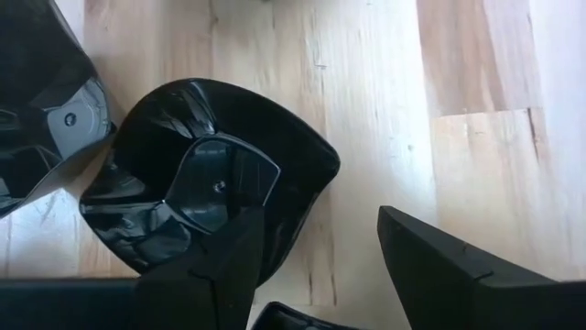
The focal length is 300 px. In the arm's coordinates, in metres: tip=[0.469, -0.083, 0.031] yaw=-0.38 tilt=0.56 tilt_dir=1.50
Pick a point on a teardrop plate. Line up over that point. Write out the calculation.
Teardrop plate: pixel (211, 174)
Spot straight below the gripper: (325, 217)
Gap right in the image: about -0.040 m
Gap up in the image: about 0.016 m
Image right, in the arm's axes = (cos(yaw), sin(yaw)) = (cos(-0.38), sin(-0.38)) = (0.929, -0.371)
Image up, in the arm's axes = (-sin(yaw), cos(yaw)) = (0.371, 0.929)
Move = gap right * image right + gap up * image up = -0.040 * (0.929, -0.371) + 0.016 * (0.371, 0.929) = (-0.031, 0.030) m
Goal = tip + move = (0.469, -0.083) + (-0.031, 0.030) = (0.438, -0.053) m
Distance to move = sqrt((-0.031)^2 + 0.030^2) = 0.043 m
Lined up before the move (within 0.02 m)? 0.043 >= 0.02, so no
